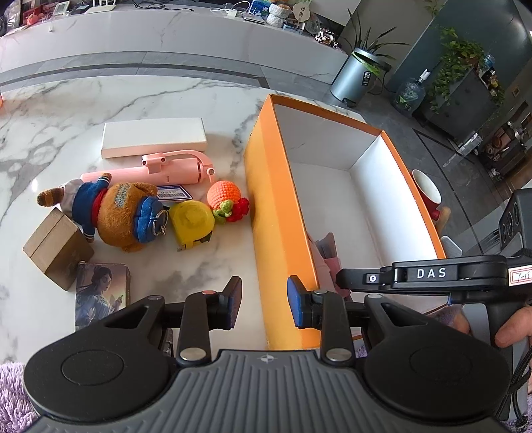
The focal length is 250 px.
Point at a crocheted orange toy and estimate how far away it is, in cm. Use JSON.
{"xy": [226, 199], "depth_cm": 28.5}
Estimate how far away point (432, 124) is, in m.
2.251
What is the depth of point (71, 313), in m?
0.189
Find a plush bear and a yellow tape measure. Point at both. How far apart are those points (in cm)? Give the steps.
Plush bear: at (114, 213), depth ≈ 21.1 cm
Yellow tape measure: at (191, 221), depth ≈ 27.3 cm
Difference in the image plane ≈ 6.4 cm
Depth difference = 27.3 − 21.1 = 6.2 cm
Straight-line distance = √(difference in the image plane² + depth difference²) = √(6.4² + 6.2²) = 8.9 cm
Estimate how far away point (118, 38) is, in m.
1.029
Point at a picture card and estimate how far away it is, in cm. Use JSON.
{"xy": [101, 291], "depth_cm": 19.5}
